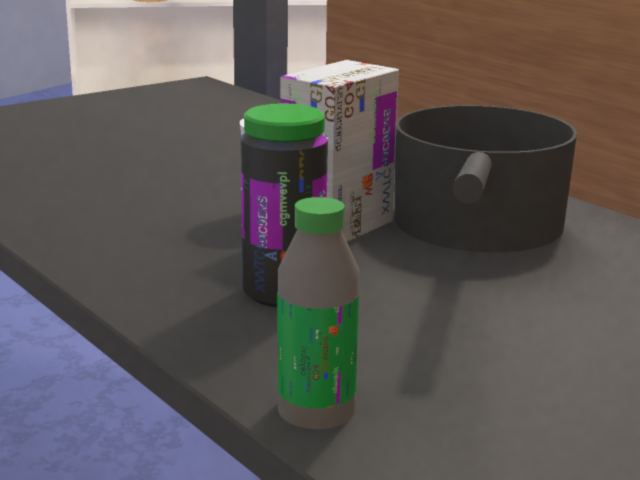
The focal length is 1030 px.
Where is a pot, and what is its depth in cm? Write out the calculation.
Position in the image: (511, 188)
Edges: (395, 173), (569, 184)
Size in the image = √((569 − 395)² + (184 − 173)²) = 174 px
Actual size ≈ 16.1 cm
Distance from the camera = focal length × actual size ÷ size in the image = 1030 × 16.1 ÷ 174 = 95.3 cm
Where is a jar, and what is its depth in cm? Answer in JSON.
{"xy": [275, 187], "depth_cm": 77.5}
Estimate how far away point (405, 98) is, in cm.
161.5
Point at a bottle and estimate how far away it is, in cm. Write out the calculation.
Position in the image: (318, 319)
Edges: (319, 197), (319, 428)
Size in the image = 428 − 197 = 231 px
Actual size ≈ 14.7 cm
Distance from the camera = focal length × actual size ÷ size in the image = 1030 × 14.7 ÷ 231 = 65.5 cm
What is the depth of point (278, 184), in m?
0.774
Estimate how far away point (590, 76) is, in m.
1.329
